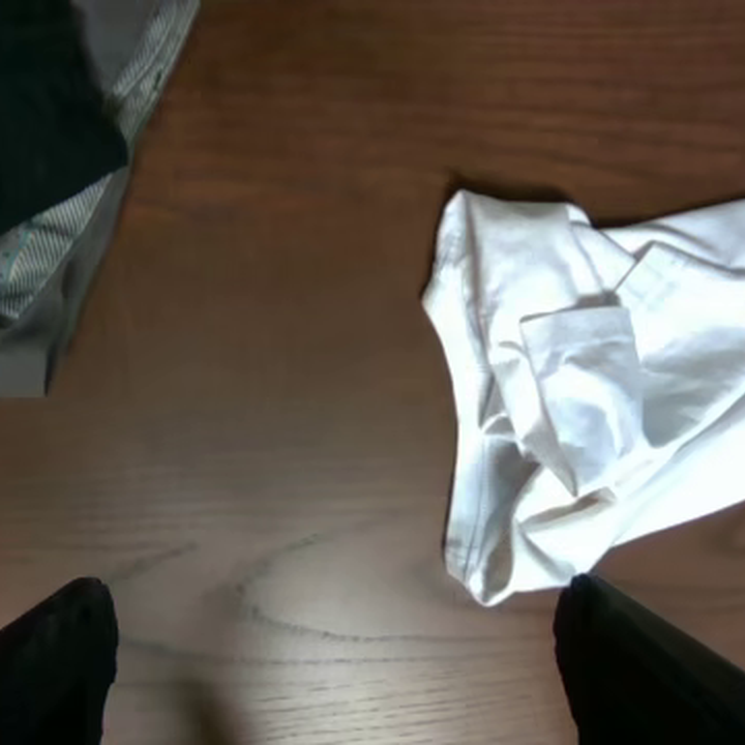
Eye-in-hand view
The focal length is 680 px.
(1) distance left right from fingers to the white cloth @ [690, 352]? In inches, please. Round it.
Solution: 8 right
(2) Tell me how far into the scene the white cloth sits, measured from the camera. In inches, please. Round it. Just the number.
Solution: 15
